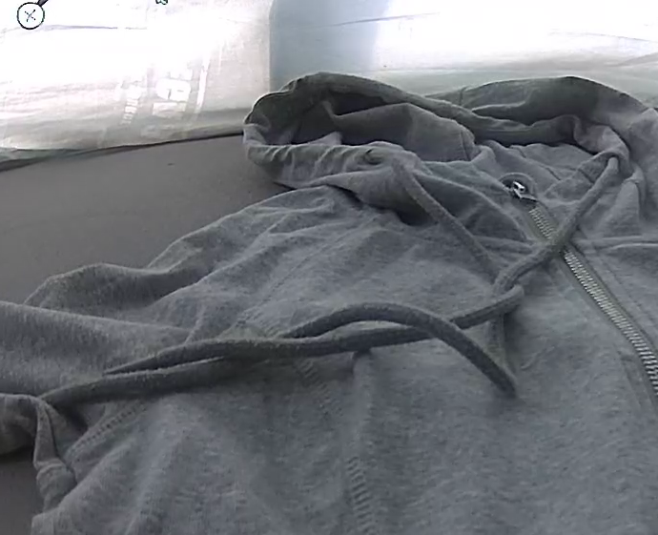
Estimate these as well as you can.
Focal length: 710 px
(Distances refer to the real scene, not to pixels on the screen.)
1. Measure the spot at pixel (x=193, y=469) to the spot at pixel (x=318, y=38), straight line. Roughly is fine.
45 cm
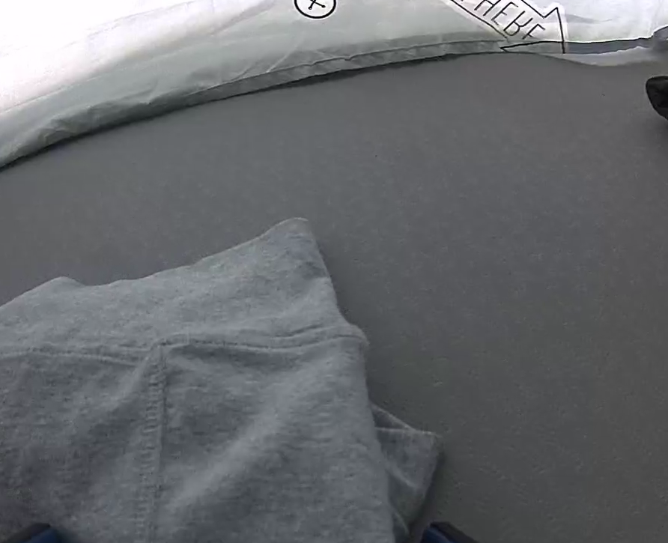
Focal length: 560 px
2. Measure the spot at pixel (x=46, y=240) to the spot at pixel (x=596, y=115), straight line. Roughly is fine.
33 cm
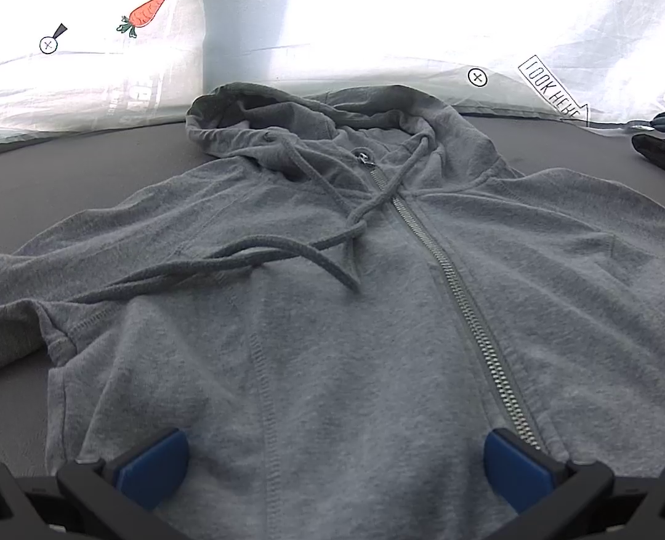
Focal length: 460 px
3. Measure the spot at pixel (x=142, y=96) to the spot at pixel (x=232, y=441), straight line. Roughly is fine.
52 cm
